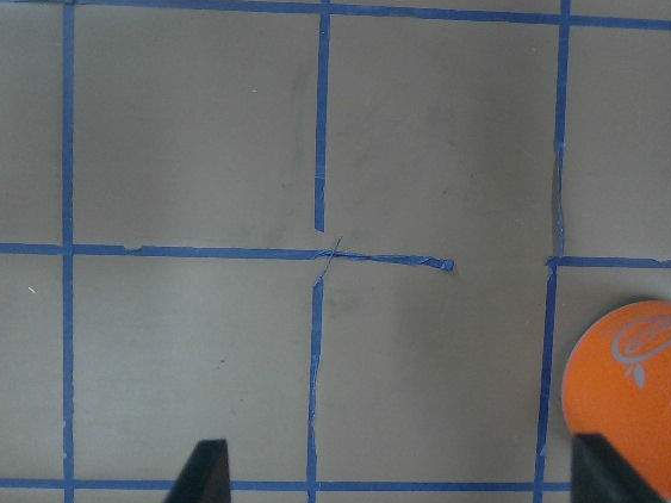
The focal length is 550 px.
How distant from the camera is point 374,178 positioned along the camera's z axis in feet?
1.789

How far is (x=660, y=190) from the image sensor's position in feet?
1.805

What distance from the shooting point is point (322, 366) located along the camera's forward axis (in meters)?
0.557

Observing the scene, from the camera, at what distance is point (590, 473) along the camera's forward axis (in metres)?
0.131

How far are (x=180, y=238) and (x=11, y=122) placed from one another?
194 millimetres

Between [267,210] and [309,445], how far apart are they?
0.240 meters

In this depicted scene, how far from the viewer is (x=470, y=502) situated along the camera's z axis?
1.862 ft

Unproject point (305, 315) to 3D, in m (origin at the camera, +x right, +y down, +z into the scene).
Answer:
(-0.030, 0.064, 0.553)

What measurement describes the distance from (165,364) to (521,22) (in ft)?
1.600

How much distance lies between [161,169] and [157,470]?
0.981ft

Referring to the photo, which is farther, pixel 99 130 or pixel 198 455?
pixel 99 130

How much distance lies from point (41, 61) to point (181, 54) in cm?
13.3

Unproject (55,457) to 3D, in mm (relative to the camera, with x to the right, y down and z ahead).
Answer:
(-278, 204, 559)

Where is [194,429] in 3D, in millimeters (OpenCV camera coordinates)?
(-140, 178, 559)

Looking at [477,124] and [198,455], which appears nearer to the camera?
[198,455]

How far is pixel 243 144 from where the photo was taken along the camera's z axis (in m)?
0.542

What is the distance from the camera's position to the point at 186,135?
54.0cm

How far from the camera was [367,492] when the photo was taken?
0.566m

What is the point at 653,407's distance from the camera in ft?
1.348

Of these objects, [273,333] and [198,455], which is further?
[273,333]

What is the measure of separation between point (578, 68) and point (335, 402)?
41.3cm
